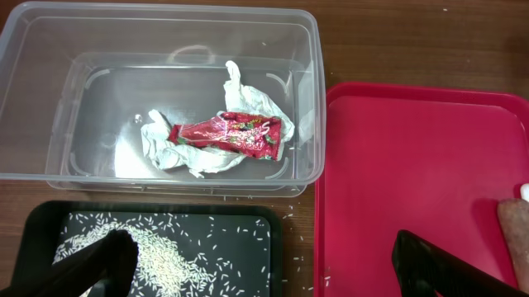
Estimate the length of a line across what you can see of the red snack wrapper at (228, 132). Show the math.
Physical size ~ 13.8 cm
Endpoints: (173, 126), (279, 139)
Size in pixels = sqrt((279 - 173)**2 + (139 - 126)**2) = 107 px
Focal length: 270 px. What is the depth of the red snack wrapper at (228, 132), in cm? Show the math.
Depth = focal length * physical size / size in pixels = 270 * 13.8 / 107 = 34.8 cm
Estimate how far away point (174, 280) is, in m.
0.30
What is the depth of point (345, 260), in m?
0.31
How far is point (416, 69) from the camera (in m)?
0.38
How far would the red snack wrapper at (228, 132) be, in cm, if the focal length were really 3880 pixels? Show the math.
Depth = focal length * physical size / size in pixels = 3880 * 13.8 / 107 = 500.4 cm
